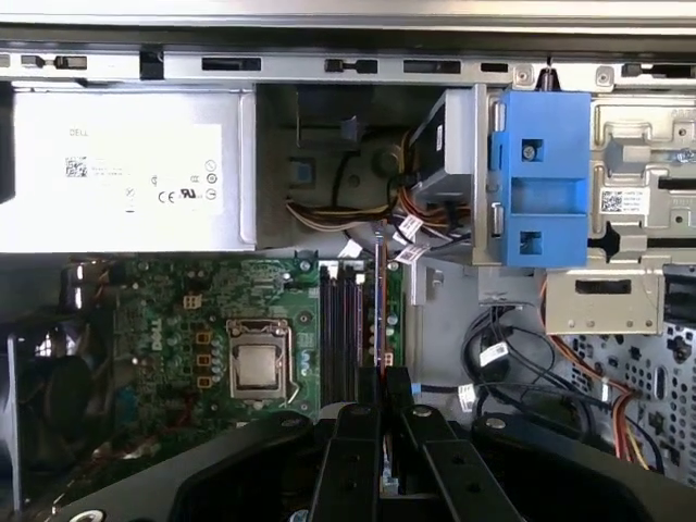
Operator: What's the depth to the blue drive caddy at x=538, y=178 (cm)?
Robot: About 20.1cm
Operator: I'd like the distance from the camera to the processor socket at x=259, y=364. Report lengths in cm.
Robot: About 35.2cm
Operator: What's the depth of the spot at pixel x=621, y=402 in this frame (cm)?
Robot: About 28.8cm
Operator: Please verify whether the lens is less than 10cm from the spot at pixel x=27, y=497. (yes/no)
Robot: No
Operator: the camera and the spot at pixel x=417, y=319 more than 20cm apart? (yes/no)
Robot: Yes
